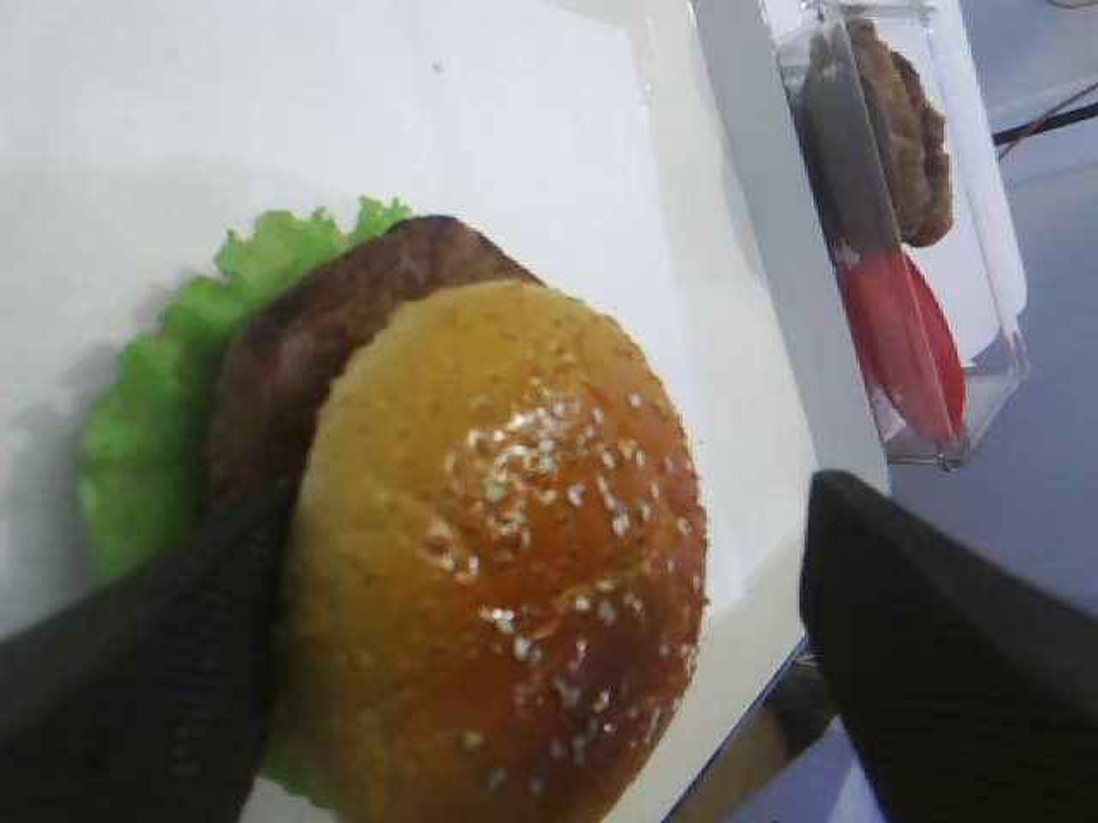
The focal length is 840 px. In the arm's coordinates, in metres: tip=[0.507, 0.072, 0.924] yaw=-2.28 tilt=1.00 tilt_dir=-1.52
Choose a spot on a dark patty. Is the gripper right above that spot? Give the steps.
Dark patty: pixel (328, 328)
Where the gripper would land: (558, 565)
Gap right in the picture: about -0.017 m
Gap up in the picture: about 0.040 m
Picture right, in the arm's axes = (cos(yaw), sin(yaw)) = (cos(-2.28), sin(-2.28)) = (-0.651, -0.759)
Picture up, in the arm's axes = (-sin(yaw), cos(yaw)) = (0.759, -0.651)
Move = gap right * picture right + gap up * picture up = -0.017 * (-0.651, -0.759) + 0.040 * (0.759, -0.651) = (0.041, -0.013) m
Target = tip + move = (0.507, 0.072) + (0.041, -0.013) = (0.548, 0.059) m
Distance to move = sqrt(0.041^2 + (-0.013)^2) = 0.043 m
Lined up (within 0.02 m)? 0.043 >= 0.02, so no
